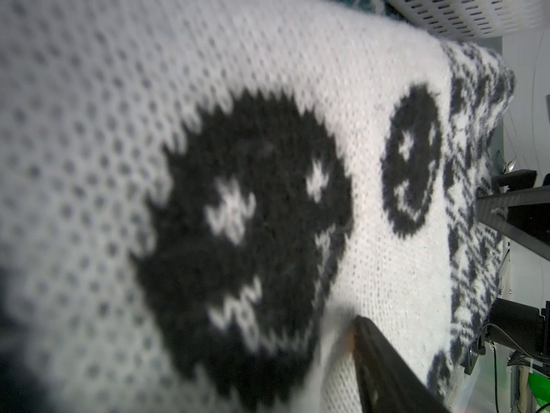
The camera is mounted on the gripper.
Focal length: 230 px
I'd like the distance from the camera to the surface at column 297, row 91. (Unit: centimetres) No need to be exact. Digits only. 6
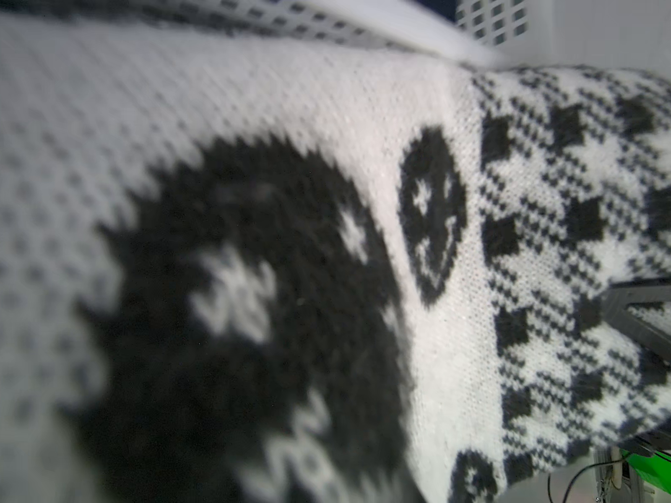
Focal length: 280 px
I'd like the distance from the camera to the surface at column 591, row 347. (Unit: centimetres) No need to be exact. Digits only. 15
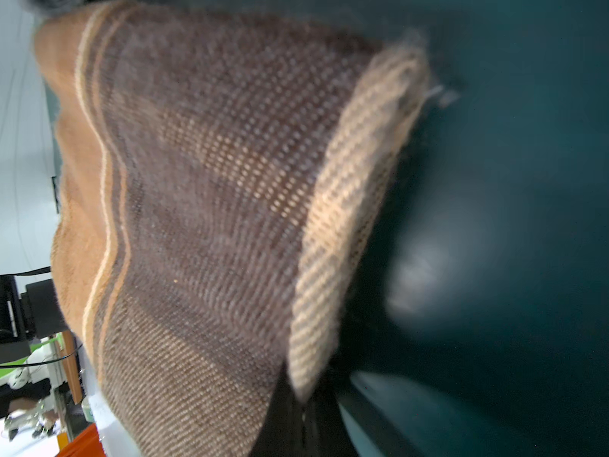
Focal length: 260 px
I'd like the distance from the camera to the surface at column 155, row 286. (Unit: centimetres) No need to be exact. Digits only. 10
